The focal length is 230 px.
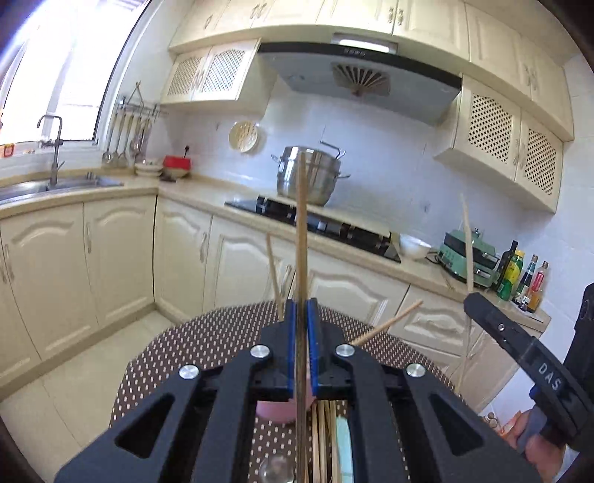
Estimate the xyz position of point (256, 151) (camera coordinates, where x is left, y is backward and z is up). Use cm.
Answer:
(27.2, -137.3, 63.3)

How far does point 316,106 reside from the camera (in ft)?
3.91

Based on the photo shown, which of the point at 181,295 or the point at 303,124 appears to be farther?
the point at 303,124

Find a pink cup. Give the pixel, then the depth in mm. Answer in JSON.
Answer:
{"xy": [277, 411], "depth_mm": 215}

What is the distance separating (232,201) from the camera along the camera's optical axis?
100.5 cm

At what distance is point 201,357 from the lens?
0.29 metres

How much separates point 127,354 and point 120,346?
0.07 meters

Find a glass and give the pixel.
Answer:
(277, 470)

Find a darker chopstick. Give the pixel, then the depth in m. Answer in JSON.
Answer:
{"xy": [302, 223], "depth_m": 0.150}

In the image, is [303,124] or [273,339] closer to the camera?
[273,339]

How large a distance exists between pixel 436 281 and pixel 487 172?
0.67 m

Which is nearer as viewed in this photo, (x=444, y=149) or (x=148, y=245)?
(x=444, y=149)

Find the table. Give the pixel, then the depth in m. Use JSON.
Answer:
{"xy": [208, 346], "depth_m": 0.319}

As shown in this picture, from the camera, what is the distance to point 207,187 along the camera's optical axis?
1.26 meters

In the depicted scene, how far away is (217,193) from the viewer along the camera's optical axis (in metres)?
1.16

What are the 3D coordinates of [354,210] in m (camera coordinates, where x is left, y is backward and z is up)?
(-0.320, -1.267, 0.218)

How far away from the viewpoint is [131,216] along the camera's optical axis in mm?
872

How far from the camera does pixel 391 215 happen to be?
1207 mm

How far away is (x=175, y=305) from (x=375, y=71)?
1.57 meters

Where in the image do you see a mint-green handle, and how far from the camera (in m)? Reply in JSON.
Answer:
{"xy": [343, 442], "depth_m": 0.202}

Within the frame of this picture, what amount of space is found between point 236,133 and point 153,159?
0.64 meters

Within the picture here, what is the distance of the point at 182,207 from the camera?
942 millimetres
